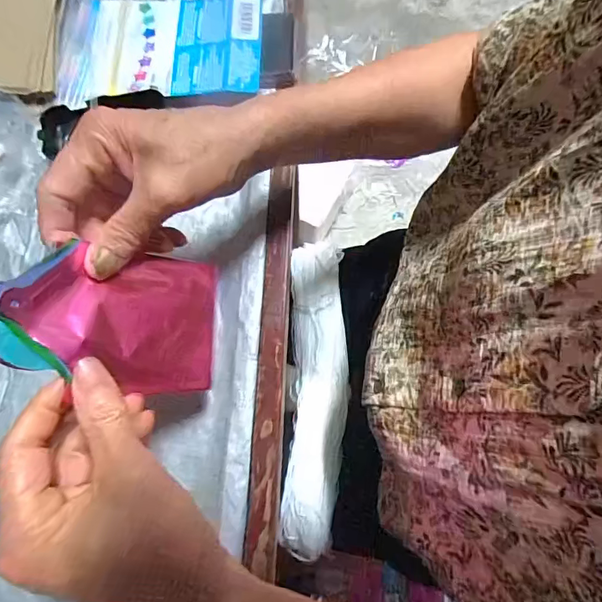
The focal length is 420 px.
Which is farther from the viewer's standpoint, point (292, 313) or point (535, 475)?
point (292, 313)

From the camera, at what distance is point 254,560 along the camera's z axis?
0.310 meters

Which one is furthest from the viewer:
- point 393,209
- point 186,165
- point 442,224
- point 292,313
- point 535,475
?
point 393,209

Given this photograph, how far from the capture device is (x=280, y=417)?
33.3cm

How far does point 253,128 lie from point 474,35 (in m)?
0.205

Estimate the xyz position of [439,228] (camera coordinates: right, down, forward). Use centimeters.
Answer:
(12.9, -6.8, 38.4)

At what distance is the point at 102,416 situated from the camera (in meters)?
0.221

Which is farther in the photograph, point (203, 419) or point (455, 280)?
point (203, 419)

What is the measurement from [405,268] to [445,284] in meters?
0.111

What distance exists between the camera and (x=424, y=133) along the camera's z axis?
32.9cm

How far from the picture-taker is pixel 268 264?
36.0cm

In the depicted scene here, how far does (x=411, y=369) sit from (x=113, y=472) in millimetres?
216

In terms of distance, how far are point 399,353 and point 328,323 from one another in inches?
7.15

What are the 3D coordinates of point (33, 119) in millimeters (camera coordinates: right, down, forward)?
(-242, -165, 387)

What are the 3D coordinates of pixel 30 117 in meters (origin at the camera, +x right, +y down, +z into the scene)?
(-0.245, -0.168, 0.388)

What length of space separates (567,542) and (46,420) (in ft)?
0.823

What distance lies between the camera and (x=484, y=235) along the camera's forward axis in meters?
0.260

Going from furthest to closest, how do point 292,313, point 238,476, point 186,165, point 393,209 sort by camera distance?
point 393,209 > point 292,313 > point 238,476 > point 186,165

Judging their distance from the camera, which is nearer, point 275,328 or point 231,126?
point 231,126

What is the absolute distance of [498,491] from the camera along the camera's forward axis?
21.8 cm

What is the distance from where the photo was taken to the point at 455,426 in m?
0.262

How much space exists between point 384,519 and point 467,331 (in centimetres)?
20.5

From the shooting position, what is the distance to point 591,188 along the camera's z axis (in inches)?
8.06
